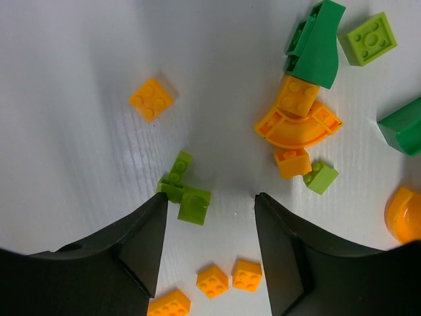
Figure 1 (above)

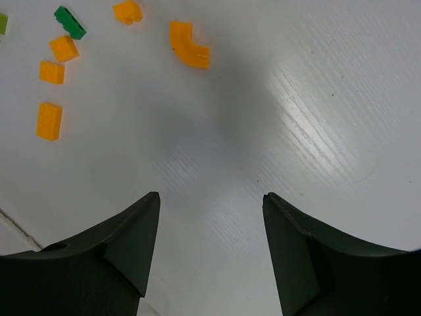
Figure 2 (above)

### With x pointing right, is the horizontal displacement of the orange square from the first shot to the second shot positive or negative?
negative

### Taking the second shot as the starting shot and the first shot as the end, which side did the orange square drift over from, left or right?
left

